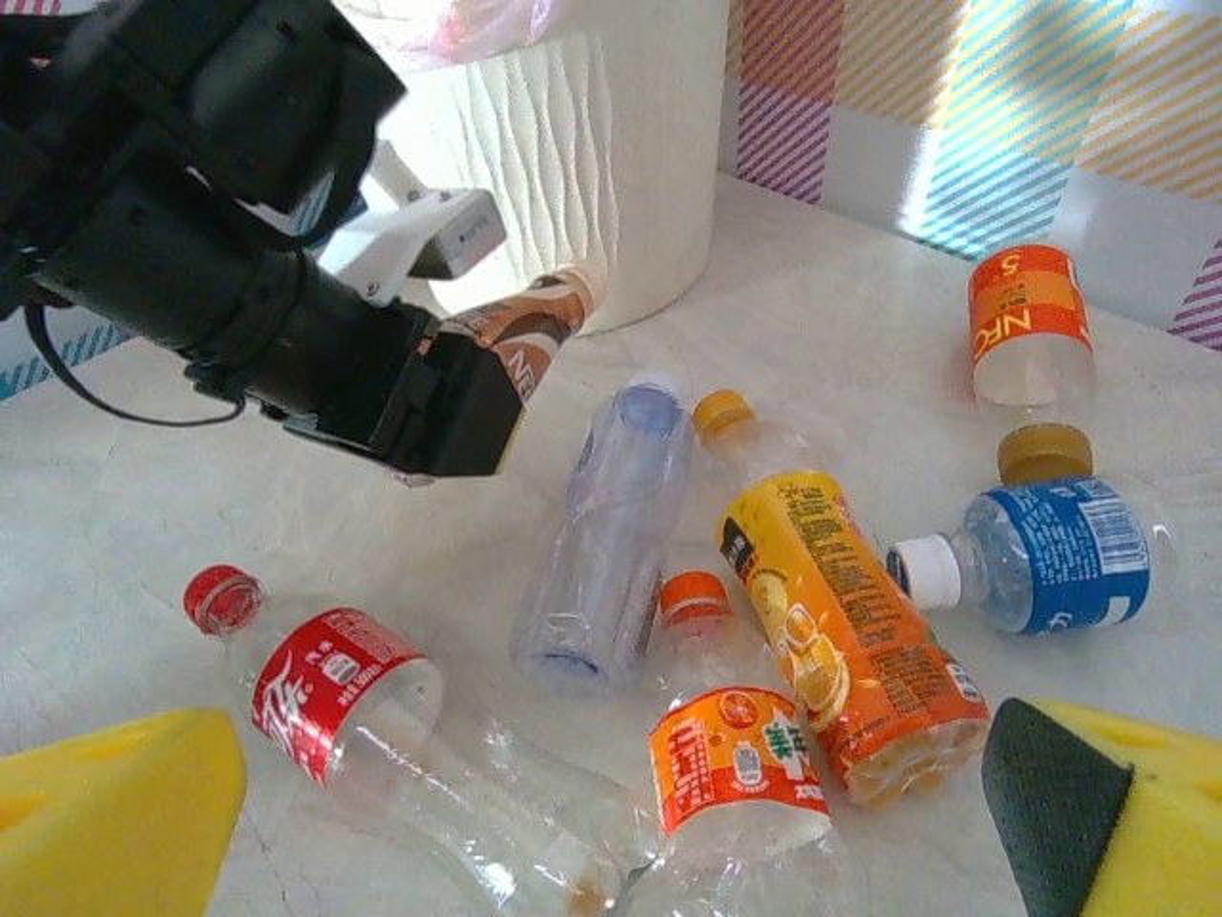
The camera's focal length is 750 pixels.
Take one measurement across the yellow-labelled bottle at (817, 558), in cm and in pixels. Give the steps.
Actual size ≈ 20.2 cm
Edges: (732, 392), (933, 783)
Size in pixels = √((933 - 732)² + (783 - 392)²) = 440 px
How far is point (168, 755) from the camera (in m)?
0.079
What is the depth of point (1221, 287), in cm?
43.6
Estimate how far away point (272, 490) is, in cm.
44.3
